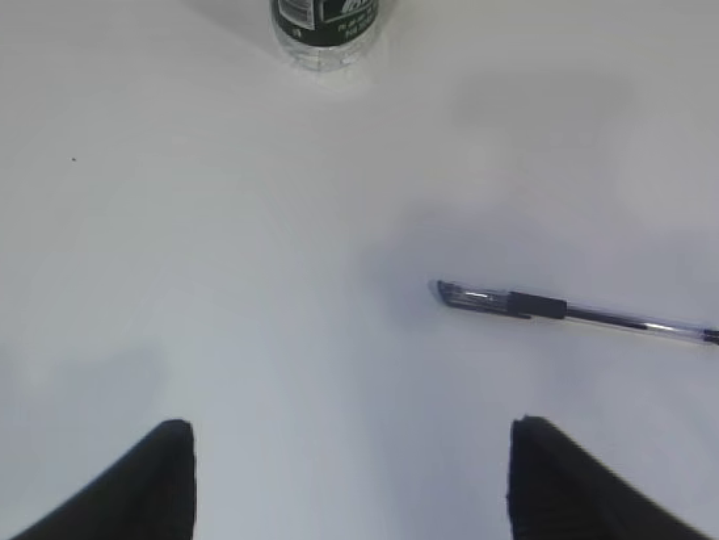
Laterally, the bottle near (327, 33) lies away from the gripper tips by 1.1 cm left.
The axial distance from the jaws to the pen near (501, 302) is 21.5 cm.
Horizontally, the pen near (501, 302) is offset from the gripper to the right.
In the wrist view, the vertical jog that puts the tool tip in line with the bottle near (327, 33) is 7.8 cm up.
